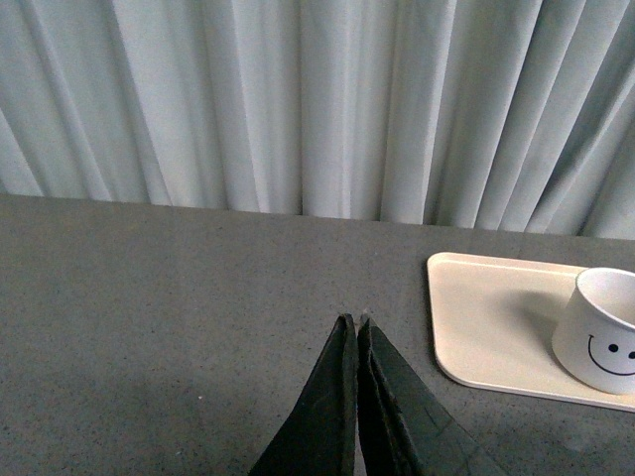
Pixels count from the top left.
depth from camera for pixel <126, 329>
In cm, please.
43.1 cm from the camera.
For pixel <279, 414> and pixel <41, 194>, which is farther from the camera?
Pixel <41, 194> is further away.
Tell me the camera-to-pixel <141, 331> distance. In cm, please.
Its depth is about 42.8 cm.
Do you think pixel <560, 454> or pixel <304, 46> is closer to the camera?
Pixel <560, 454>, it seems.
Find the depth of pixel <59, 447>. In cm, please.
31.3 cm.
